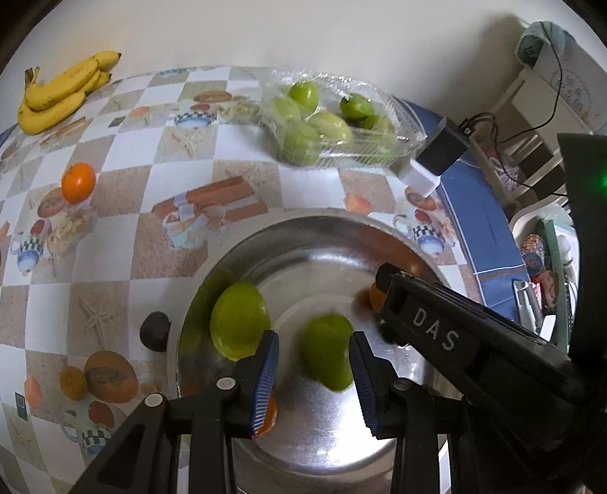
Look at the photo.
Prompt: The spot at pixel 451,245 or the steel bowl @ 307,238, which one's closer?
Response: It's the steel bowl @ 307,238.

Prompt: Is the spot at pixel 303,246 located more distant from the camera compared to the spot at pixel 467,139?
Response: No.

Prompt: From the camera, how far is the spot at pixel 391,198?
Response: 269 millimetres.

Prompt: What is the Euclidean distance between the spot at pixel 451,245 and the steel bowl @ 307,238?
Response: Looks like 194 millimetres.

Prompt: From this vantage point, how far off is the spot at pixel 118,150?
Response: 207 millimetres.

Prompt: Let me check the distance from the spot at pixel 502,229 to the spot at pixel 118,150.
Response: About 580 millimetres apart.

